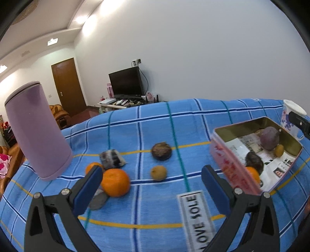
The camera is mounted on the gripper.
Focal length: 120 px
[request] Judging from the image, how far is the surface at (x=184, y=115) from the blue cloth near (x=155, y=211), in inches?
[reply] approximately 8.6 inches
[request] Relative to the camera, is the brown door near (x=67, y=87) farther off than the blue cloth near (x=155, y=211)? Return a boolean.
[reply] true
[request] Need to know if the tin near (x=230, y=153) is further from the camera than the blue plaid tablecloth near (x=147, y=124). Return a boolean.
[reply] false
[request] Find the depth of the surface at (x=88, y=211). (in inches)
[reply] approximately 5.4 inches
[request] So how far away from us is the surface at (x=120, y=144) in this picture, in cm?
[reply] approximately 27.2 centimetres
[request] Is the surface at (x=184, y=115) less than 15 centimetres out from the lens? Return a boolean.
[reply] false
